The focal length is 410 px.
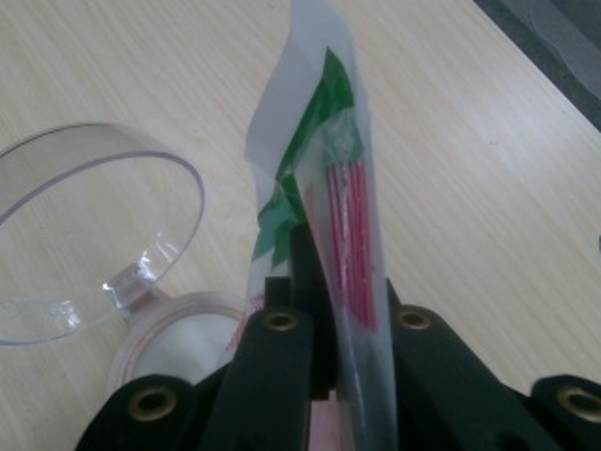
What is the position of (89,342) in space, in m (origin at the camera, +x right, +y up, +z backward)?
(-0.128, -0.071, -0.239)

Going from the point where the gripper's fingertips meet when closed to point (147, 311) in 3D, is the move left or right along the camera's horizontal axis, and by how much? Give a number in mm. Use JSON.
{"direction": "left", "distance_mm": 68}

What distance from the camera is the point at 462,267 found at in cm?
31.1

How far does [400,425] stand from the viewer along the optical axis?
0.065 m

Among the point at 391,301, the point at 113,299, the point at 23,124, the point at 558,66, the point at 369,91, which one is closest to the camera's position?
the point at 391,301

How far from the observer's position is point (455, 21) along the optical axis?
0.396 m

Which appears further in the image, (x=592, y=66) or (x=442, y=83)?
(x=592, y=66)

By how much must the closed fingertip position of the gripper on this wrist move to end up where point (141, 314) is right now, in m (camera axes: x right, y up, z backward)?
(-0.071, -0.029, -0.056)

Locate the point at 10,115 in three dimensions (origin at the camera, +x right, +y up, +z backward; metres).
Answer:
(-0.203, 0.077, -0.273)

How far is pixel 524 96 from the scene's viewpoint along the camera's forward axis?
0.383 metres

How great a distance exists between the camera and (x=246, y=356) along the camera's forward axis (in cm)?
6.5

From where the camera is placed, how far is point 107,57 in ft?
0.996

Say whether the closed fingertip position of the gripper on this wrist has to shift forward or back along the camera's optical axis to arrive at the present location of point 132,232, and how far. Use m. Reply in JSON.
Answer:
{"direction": "forward", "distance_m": 0.153}

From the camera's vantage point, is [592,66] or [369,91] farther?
[592,66]

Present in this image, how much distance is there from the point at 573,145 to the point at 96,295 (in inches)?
15.99

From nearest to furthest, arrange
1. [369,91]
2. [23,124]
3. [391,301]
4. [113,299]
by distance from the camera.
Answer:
[391,301]
[113,299]
[23,124]
[369,91]

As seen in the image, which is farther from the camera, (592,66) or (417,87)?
(592,66)

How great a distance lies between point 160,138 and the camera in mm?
291

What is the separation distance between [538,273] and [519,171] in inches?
3.43

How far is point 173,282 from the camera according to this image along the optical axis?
0.856ft

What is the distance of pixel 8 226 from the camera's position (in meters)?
0.250

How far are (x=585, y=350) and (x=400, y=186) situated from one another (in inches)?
7.18

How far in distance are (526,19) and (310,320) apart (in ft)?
5.088

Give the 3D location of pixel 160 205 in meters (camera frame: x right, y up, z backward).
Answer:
(-0.096, 0.014, -0.276)

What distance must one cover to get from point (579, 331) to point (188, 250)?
0.296m

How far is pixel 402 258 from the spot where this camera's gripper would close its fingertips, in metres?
0.204

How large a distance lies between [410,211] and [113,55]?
257mm
